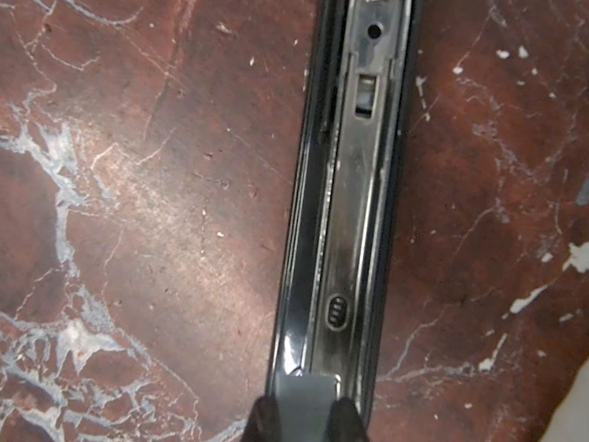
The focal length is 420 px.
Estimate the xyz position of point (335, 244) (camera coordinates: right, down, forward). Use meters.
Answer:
(0.011, 0.006, 0.116)

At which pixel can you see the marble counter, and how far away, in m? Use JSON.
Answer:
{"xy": [5, 122], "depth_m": 0.145}

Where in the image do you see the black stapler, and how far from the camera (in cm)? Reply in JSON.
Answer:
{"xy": [354, 200], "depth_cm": 11.4}

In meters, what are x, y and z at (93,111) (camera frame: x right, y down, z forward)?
(-0.068, -0.035, 0.142)

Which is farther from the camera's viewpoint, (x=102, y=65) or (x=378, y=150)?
(x=102, y=65)

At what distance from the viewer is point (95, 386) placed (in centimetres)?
16.2

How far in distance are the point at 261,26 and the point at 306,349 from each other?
0.094m

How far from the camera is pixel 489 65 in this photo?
0.426 ft

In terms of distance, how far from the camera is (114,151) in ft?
0.472

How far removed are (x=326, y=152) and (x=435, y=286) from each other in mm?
63

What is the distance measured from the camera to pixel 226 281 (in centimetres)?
15.1

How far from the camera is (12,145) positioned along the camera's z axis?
146 millimetres

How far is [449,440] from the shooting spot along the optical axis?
0.157 m

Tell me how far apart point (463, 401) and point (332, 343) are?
2.53 inches

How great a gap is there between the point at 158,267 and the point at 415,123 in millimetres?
99

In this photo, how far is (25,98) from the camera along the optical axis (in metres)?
0.142

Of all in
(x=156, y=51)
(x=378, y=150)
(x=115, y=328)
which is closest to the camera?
(x=378, y=150)

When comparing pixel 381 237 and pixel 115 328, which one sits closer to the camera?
pixel 381 237

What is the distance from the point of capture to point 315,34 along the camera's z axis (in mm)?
127
